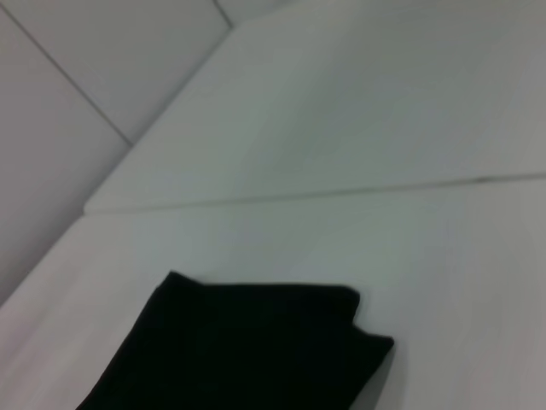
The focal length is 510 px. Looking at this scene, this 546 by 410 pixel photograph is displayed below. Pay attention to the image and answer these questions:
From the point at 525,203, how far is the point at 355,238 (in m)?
0.139

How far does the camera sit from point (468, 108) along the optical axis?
0.504 m

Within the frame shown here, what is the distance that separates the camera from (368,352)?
14.35 inches

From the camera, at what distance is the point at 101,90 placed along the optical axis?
3.227ft

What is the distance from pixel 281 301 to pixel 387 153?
0.189 m

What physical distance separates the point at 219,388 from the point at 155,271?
0.751 ft

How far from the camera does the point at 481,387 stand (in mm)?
308

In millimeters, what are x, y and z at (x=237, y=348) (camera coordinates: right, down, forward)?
(-35, 121, 440)

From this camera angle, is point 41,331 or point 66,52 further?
point 66,52

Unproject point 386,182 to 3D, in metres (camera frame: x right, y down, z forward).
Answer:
(0.103, -0.023, 0.492)

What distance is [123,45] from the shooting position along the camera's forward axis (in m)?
1.012

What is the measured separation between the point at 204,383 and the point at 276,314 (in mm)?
82

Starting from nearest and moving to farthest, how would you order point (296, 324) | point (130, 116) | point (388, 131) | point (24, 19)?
point (296, 324)
point (388, 131)
point (24, 19)
point (130, 116)

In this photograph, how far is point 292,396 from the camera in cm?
37.3

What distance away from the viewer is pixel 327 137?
0.615 metres

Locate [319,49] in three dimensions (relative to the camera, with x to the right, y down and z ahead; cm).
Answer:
(6.5, -24.9, 82.4)

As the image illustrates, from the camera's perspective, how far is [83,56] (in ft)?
3.134

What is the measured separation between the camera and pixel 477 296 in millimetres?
352

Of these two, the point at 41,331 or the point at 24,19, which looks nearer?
the point at 41,331

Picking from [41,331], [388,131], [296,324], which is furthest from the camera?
[41,331]

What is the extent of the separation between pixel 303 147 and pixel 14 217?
537mm

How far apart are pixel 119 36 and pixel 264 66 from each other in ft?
1.016

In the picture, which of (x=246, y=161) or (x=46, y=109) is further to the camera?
(x=46, y=109)
